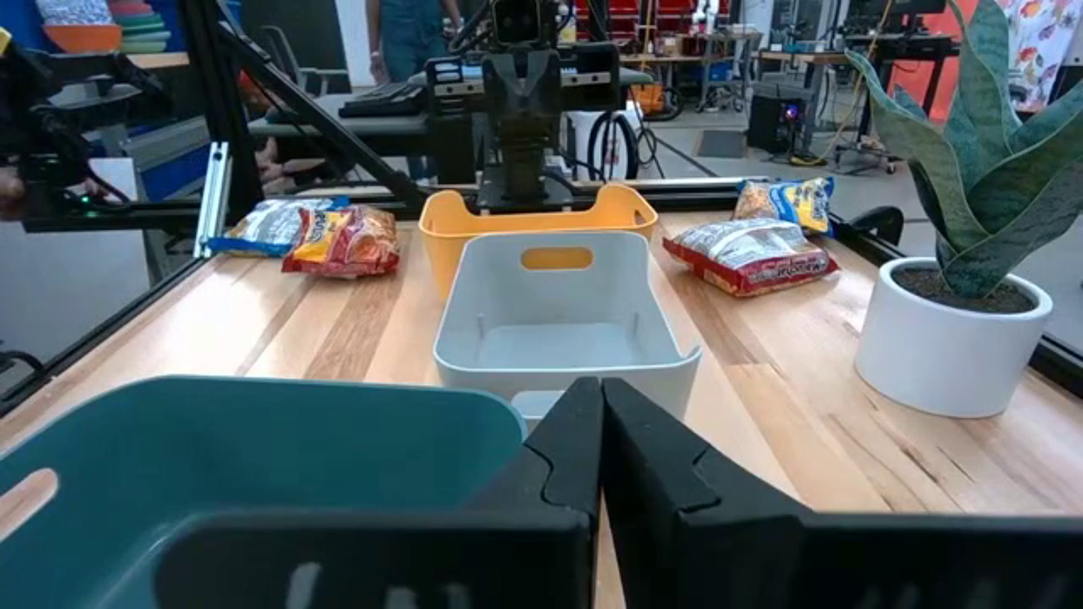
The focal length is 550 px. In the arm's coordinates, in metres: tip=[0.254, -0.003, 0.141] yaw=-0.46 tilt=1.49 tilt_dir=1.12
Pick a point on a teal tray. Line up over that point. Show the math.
Teal tray: at (178, 449)
Where the gripper would land: below the picture
Offset right in the picture ≈ -0.204 m
Offset up in the picture ≈ 0.131 m
Picture right, in the arm's axes = (cos(yaw), sin(yaw)) = (cos(-0.46), sin(-0.46)) = (0.896, -0.444)
Picture up, in the arm's axes = (-sin(yaw), cos(yaw)) = (0.444, 0.896)
Move = offset right × picture right + offset up × picture up = -0.204 × (0.896, -0.444) + 0.131 × (0.444, 0.896) = (-0.125, 0.208) m
New position = tip + move = (0.254, -0.003) + (-0.125, 0.208) = (0.129, 0.205) m
Length of the move = √((-0.125)² + 0.208²) = 0.243 m
Lined up before moving (within 0.02 m)? 0.243 ≥ 0.02, so no
